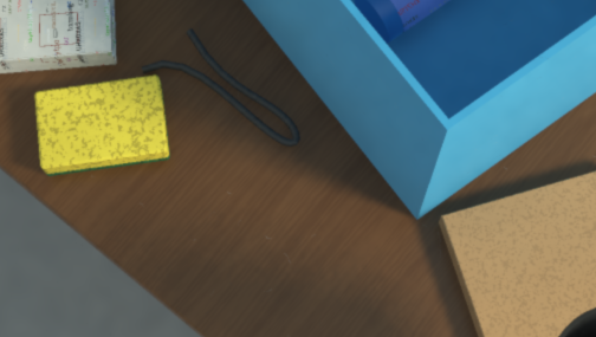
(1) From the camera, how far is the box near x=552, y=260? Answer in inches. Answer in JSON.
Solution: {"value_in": 36.7}
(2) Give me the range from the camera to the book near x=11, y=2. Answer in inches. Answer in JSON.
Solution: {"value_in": 39.4}
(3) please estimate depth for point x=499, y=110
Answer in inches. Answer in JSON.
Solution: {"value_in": 31.9}
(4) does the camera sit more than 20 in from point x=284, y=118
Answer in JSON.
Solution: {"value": true}
